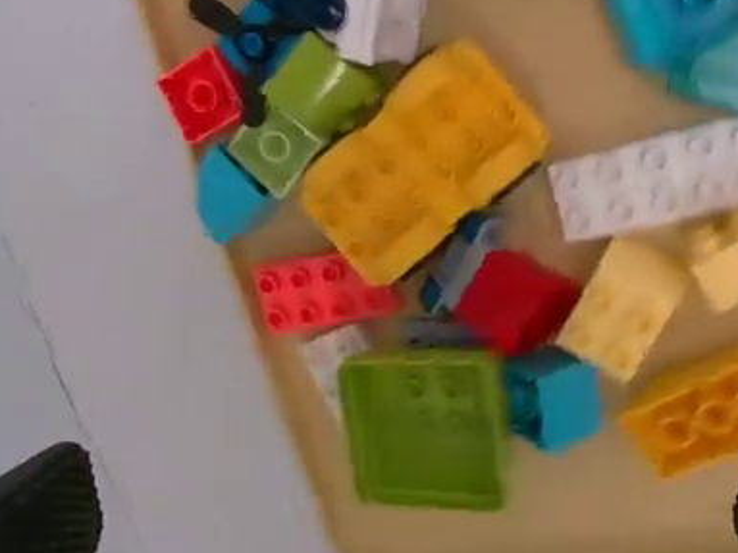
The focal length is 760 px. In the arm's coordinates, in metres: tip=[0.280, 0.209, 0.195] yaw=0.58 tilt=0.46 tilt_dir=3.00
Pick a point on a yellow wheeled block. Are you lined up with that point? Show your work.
Yellow wheeled block: at (428, 155)
Spot straight below the gripper: (612, 216)
Error right in the picture ≈ -0.069 m
Error up in the picture ≈ 0.025 m
Picture right, in the arm's axes = (cos(yaw), sin(yaw)) = (cos(0.58), sin(0.58)) = (0.836, 0.548)
Picture up, in the arm's axes = (-sin(yaw), cos(yaw)) = (-0.548, 0.836)
Move = error right * picture right + error up * picture up = -0.069 * (0.836, 0.548) + 0.025 * (-0.548, 0.836) = (-0.071, -0.017) m
New position = tip + move = (0.280, 0.209) + (-0.071, -0.017) = (0.209, 0.192) m
Distance to move = sqrt((-0.071)^2 + (-0.017)^2) = 0.073 m
Lined up (within 0.02 m)? 0.073 >= 0.02, so no
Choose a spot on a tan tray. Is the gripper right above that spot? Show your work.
Tan tray: at (553, 546)
Spot straight below the gripper: (612, 216)
Error right in the picture ≈ -0.022 m
Error up in the picture ≈ -0.155 m
Picture right, in the arm's axes = (cos(yaw), sin(yaw)) = (cos(0.58), sin(0.58)) = (0.836, 0.548)
Picture up, in the arm's axes = (-sin(yaw), cos(yaw)) = (-0.548, 0.836)
Move = error right * picture right + error up * picture up = -0.022 * (0.836, 0.548) + (-0.155) * (-0.548, 0.836) = (0.067, -0.142) m
New position = tip + move = (0.280, 0.209) + (0.067, -0.142) = (0.347, 0.067) m
Distance to move = sqrt(0.067^2 + (-0.142)^2) = 0.157 m
Lined up (within 0.02 m)? 0.157 >= 0.02, so no
